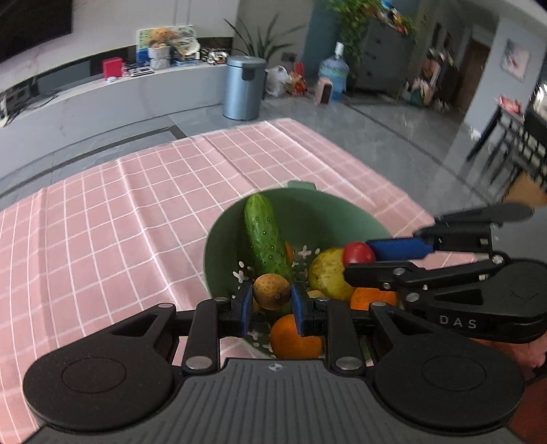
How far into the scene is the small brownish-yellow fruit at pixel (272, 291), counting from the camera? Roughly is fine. It's 6 inches away.
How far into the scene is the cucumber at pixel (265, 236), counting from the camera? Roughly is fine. It's 10 inches away.
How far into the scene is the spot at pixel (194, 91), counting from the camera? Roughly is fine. It's 58 inches away.
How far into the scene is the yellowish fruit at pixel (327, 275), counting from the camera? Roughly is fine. It's 10 inches away.
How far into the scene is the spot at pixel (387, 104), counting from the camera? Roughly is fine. It's 101 inches away.
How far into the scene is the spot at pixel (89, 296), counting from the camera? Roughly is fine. It's 9 inches away.
